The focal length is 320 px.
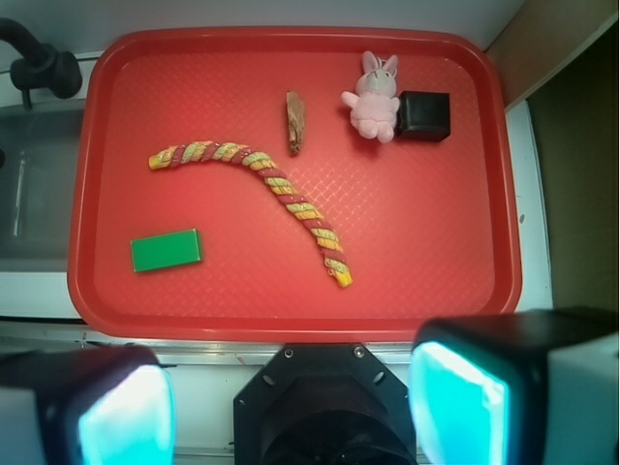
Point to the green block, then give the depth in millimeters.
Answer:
(167, 250), 273 millimeters

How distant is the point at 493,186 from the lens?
285 millimetres

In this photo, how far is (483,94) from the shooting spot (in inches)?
11.52

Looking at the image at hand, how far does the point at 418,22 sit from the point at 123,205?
0.324 m

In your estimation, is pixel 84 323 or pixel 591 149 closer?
pixel 591 149

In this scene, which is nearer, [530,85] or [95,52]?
[530,85]

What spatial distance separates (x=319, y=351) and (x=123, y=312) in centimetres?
17.7

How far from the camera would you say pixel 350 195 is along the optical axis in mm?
290

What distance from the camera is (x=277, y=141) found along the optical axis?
296 mm

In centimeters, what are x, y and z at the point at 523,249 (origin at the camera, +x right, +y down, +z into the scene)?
(21.3, 1.1, 28.5)

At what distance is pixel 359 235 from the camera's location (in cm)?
28.5

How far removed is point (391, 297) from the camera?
280 millimetres

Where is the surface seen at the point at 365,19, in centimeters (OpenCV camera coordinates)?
(6.6, -20.2, 28.6)

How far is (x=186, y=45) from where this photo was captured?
0.300m

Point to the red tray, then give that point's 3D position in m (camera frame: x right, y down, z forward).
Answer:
[291, 309], at (-0.003, 0.063, 0.279)

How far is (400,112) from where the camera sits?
0.919ft

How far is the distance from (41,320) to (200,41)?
0.306 metres

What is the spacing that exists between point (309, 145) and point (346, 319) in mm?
160
